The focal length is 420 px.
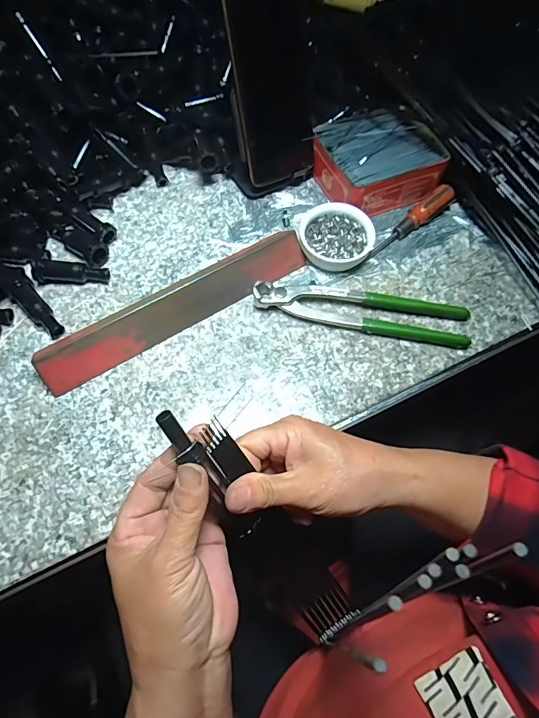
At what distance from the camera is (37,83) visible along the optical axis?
0.416m

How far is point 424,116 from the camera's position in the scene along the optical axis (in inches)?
17.38

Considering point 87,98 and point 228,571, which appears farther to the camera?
point 87,98

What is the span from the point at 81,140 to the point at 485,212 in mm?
430

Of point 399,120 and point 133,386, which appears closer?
point 133,386

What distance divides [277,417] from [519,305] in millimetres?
267

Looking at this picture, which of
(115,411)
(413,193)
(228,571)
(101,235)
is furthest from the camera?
(413,193)

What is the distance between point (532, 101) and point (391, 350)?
0.284 m

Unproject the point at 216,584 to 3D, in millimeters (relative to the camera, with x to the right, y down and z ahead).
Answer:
(-31, 134, 251)

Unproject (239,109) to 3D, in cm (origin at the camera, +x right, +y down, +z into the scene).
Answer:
(-2.8, -23.9, 40.4)

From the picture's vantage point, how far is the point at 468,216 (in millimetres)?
465

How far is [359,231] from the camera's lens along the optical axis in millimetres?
429

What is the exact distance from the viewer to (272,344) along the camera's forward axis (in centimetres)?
38.5

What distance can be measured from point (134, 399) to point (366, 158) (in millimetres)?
340

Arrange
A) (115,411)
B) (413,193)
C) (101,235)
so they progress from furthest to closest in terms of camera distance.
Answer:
(413,193)
(101,235)
(115,411)

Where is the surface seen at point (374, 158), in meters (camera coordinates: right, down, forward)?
(0.112, -0.214, 0.451)

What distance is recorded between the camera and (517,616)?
0.250 metres

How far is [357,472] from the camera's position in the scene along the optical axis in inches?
10.56

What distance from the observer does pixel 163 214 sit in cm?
45.3

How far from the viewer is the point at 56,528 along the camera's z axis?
0.309 meters

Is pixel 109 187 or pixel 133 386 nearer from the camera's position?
pixel 133 386

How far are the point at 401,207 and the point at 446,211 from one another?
0.172ft

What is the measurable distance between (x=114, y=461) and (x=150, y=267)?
0.192 meters
